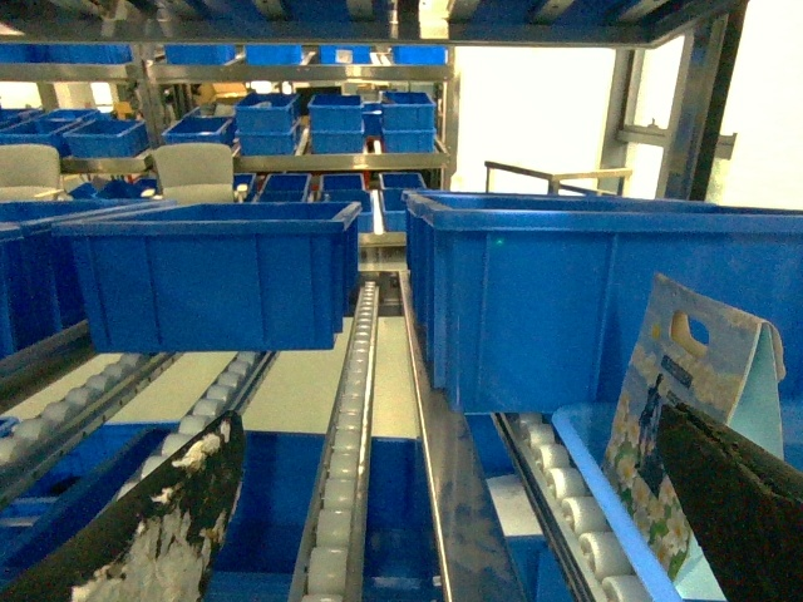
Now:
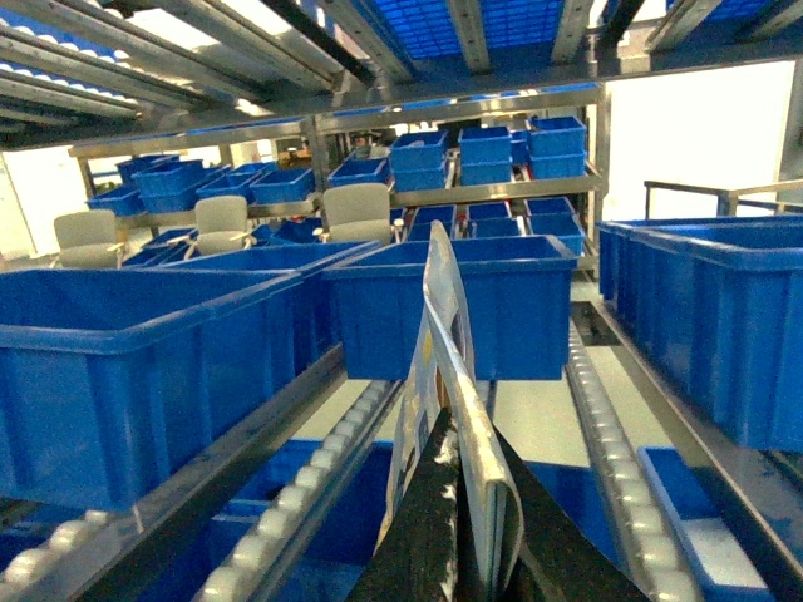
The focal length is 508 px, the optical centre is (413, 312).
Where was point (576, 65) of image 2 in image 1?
[376, 23]
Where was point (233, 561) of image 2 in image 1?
out of view
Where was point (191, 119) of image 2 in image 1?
out of view
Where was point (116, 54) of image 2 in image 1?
out of view
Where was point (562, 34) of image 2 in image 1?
out of view
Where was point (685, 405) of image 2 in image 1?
[423, 372]
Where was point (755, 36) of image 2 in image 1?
[538, 18]
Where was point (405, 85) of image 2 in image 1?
[195, 22]
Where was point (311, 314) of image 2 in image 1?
[50, 276]
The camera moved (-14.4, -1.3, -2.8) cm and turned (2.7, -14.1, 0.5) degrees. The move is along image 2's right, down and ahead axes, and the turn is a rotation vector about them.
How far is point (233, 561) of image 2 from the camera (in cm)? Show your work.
In image 1: out of view, so can't triangulate
Depth by eye ≈ 38.9 cm
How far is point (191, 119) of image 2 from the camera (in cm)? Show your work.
In image 1: out of view, so can't triangulate
Depth by eye ≈ 105.8 cm
